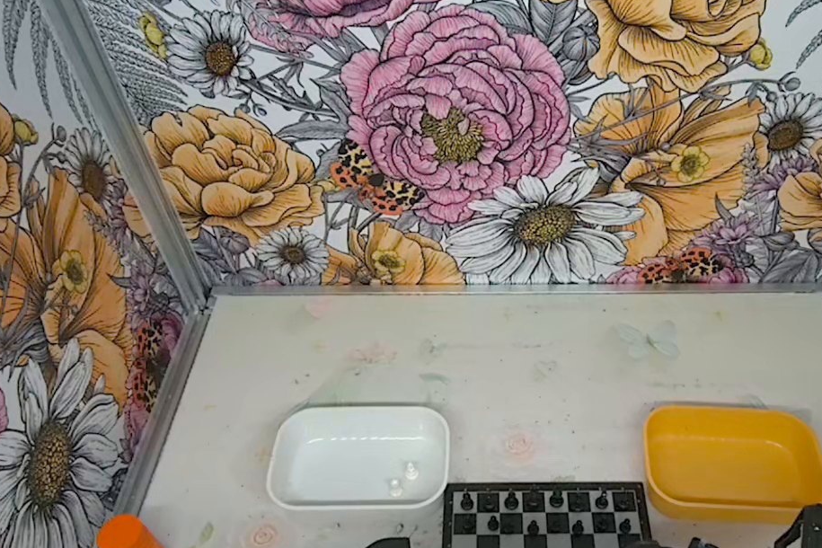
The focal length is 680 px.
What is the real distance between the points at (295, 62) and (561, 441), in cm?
67.1
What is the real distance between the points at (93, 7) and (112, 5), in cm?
2.5
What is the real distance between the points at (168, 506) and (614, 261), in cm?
83.6
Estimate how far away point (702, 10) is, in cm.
91.9
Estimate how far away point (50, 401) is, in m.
0.87
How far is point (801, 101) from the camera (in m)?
1.02
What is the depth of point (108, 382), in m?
1.00
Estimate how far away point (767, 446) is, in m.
1.01
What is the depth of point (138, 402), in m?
1.09
